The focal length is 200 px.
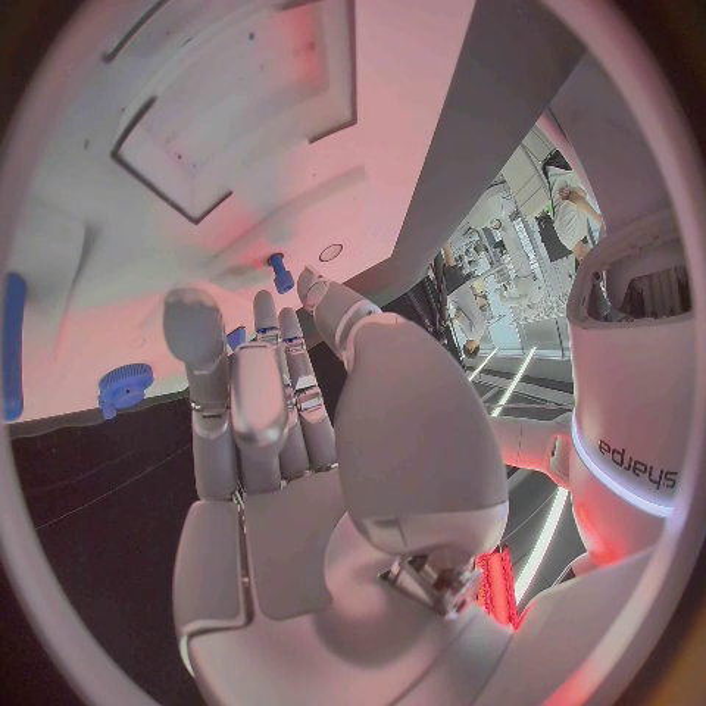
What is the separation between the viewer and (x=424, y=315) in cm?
66.7

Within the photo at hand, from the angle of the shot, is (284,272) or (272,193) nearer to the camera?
(272,193)

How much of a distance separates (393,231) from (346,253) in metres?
0.057

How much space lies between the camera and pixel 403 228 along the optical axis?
197 mm

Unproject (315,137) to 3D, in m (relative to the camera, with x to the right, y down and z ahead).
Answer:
(-0.010, -0.058, 0.052)

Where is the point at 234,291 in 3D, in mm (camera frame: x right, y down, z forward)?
(-83, -36, 133)

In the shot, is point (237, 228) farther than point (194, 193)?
Yes

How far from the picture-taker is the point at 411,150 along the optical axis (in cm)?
9.6

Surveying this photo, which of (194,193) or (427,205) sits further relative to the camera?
(427,205)

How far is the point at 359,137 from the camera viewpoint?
76mm

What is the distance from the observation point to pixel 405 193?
13.7 centimetres

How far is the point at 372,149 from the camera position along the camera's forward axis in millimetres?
85

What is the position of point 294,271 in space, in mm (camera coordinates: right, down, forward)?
(-41, -53, 156)

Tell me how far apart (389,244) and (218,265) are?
18.4cm

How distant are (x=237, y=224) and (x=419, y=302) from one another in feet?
2.250

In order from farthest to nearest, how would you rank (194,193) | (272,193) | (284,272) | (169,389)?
1. (169,389)
2. (284,272)
3. (272,193)
4. (194,193)

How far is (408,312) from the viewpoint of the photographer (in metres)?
0.675

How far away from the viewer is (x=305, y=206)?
9.9cm

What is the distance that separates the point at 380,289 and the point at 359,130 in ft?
1.108

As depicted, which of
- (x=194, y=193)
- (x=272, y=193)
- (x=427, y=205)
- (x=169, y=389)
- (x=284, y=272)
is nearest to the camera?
(x=194, y=193)

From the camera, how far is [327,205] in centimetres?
10.9

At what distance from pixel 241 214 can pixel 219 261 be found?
3.1 centimetres

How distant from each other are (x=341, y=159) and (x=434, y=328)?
26.20 inches
